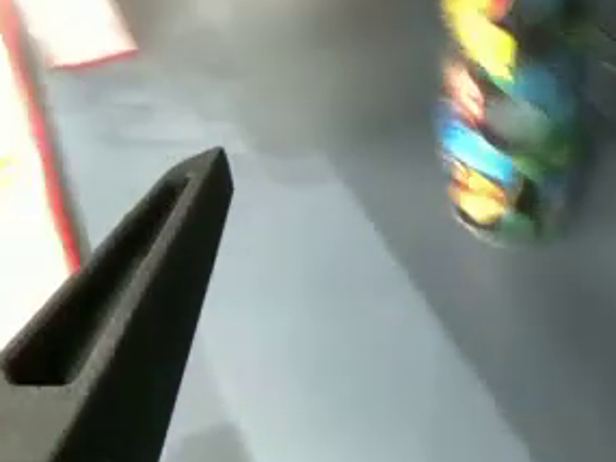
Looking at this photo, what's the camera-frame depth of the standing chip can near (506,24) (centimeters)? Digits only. 24.3
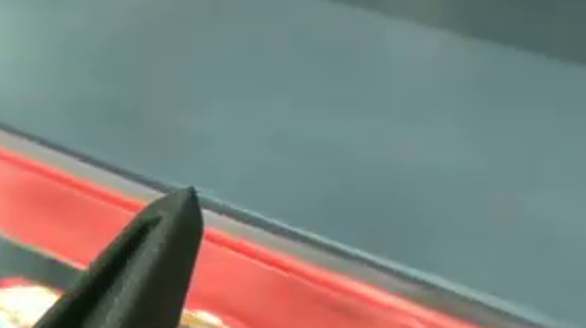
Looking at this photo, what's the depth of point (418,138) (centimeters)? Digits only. 29.3
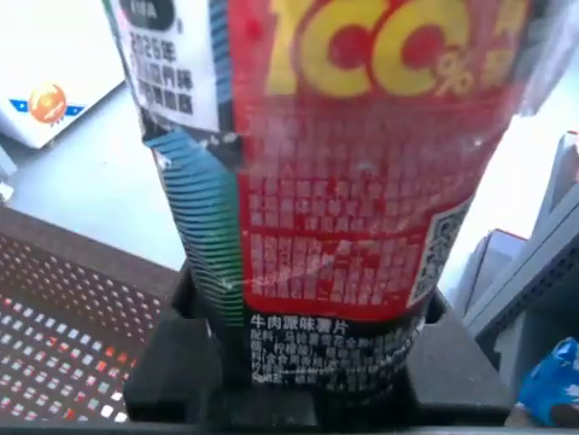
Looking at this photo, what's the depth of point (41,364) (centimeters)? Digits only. 24.9
